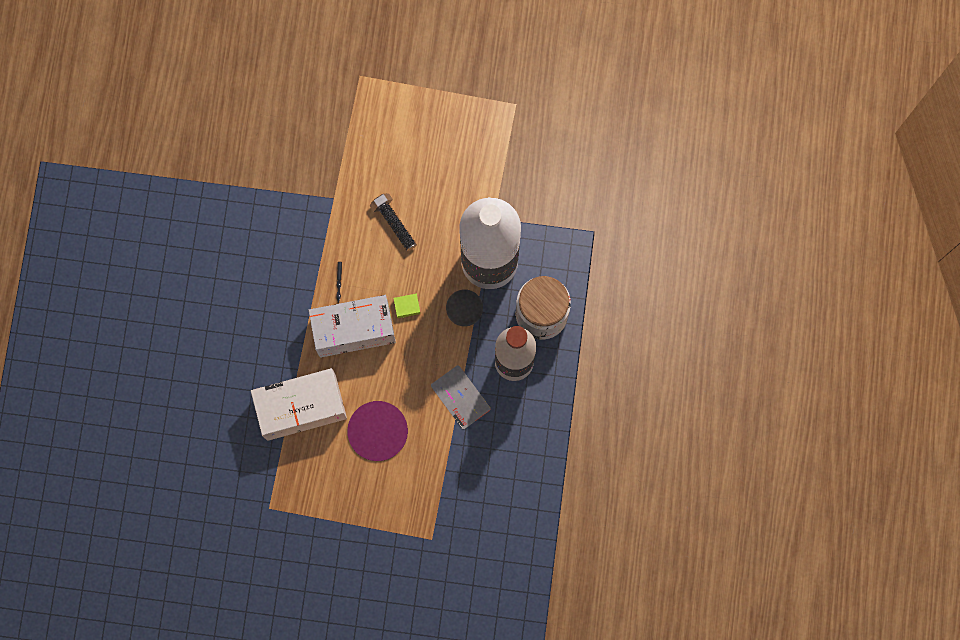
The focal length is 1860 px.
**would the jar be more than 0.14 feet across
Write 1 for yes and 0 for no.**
1

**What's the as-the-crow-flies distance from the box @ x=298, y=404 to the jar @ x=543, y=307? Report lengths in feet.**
1.3

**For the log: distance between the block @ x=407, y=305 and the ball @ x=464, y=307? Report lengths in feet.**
0.3

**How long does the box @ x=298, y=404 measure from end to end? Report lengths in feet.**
0.4

